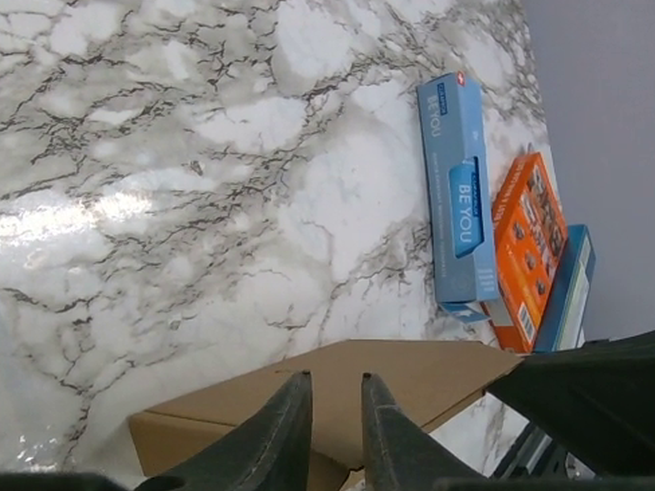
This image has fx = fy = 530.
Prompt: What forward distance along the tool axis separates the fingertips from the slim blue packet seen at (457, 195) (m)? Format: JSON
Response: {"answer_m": 0.224}

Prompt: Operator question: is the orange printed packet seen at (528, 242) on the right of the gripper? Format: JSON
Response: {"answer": true}

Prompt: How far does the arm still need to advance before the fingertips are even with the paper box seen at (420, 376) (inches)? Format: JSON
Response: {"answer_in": 1.5}

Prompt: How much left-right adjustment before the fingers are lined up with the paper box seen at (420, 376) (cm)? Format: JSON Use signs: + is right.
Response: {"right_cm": 3.2}

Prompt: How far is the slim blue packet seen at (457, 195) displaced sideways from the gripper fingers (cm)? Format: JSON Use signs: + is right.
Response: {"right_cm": 7.7}

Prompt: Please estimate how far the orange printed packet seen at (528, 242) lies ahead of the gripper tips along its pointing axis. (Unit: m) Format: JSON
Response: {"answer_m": 0.265}

